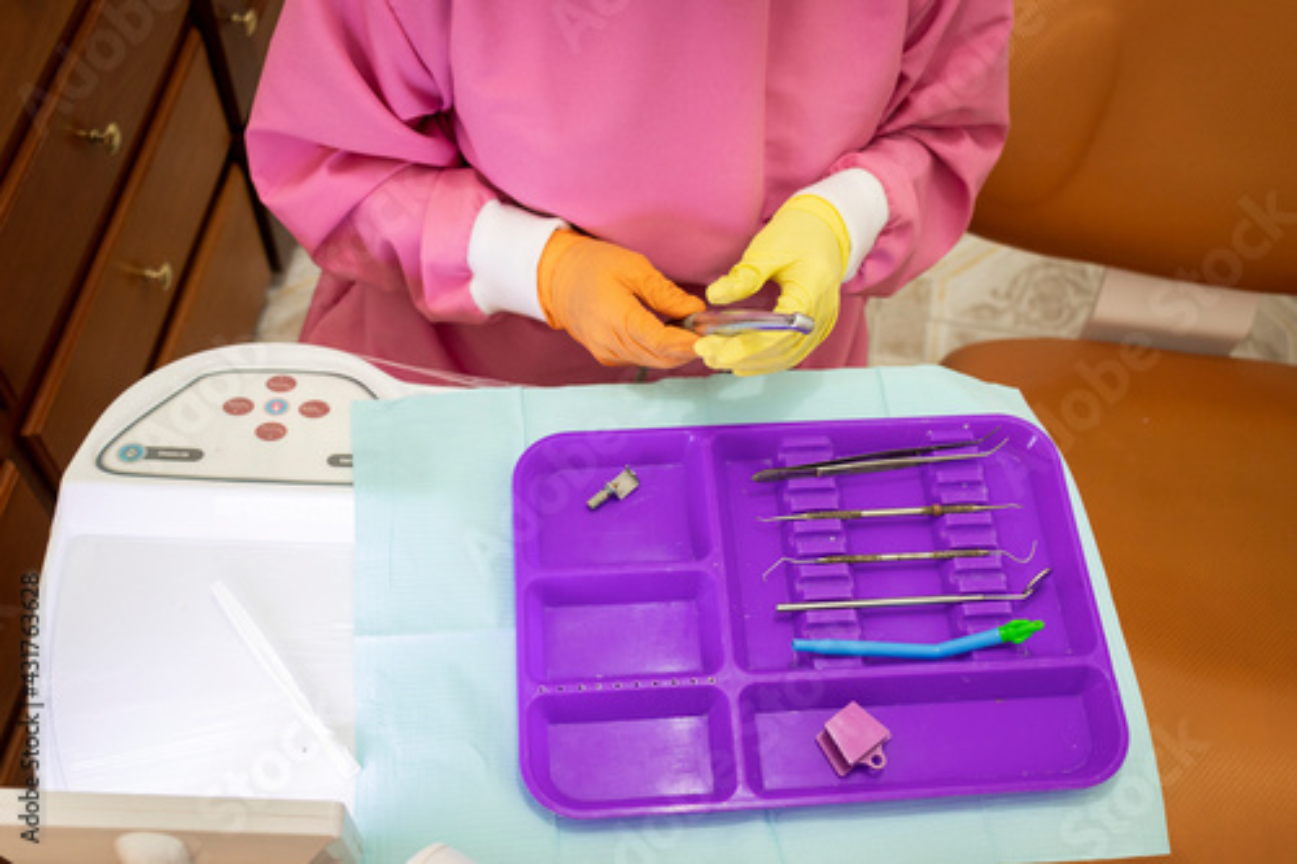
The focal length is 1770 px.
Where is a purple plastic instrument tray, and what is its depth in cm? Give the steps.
Pixel: (717, 639)
Opposite edges: (520, 613), (1101, 629)
Span in the image = √((1101 − 520)² + (629 − 613)²) = 581 px
Real span ≈ 34.4 cm
Depth = focal length × real span ÷ span in the image = 1770 × 34.4 ÷ 581 = 104.8 cm
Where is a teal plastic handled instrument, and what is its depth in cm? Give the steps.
Pixel: (922, 649)
Opposite edges: (795, 649), (1044, 626)
Span in the image = √((1044 − 795)² + (649 − 626)²) = 250 px
Real span ≈ 14.7 cm
Depth = focal length × real span ÷ span in the image = 1770 × 14.7 ÷ 250 = 104.1 cm
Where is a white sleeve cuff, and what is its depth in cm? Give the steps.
Pixel: (509, 258)
Opposite edges: (504, 310), (512, 208)
Span in the image = √((512 − 504)² + (310 − 208)²) = 102 px
Real span ≈ 6.6 cm
Depth = focal length × real span ÷ span in the image = 1770 × 6.6 ÷ 102 = 114.5 cm
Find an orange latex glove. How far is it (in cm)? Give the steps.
Pixel: (613, 302)
Opposite edges: (543, 255), (696, 356)
Span in the image = √((696 − 543)² + (356 − 255)²) = 183 px
Real span ≈ 11.7 cm
Depth = focal length × real span ÷ span in the image = 1770 × 11.7 ÷ 183 = 113.2 cm
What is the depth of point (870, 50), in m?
1.134
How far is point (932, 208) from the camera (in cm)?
126.1
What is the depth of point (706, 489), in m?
1.079
